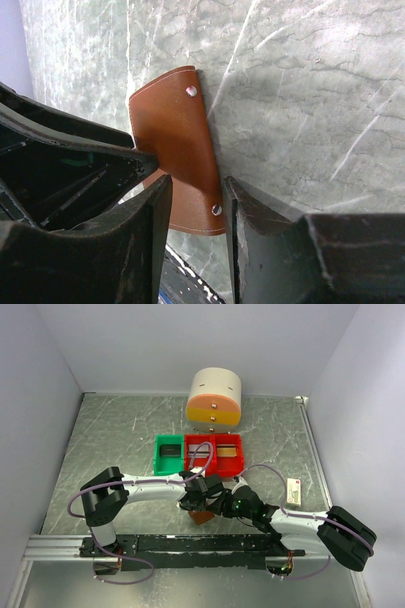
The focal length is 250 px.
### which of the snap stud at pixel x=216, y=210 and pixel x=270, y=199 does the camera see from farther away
snap stud at pixel x=216, y=210

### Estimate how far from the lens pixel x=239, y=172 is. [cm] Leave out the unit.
14.6

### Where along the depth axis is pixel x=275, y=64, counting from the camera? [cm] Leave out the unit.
11.7

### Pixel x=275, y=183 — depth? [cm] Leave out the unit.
12.8

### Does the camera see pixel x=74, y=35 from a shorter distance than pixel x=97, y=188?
no

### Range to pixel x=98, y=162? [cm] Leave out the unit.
14.2

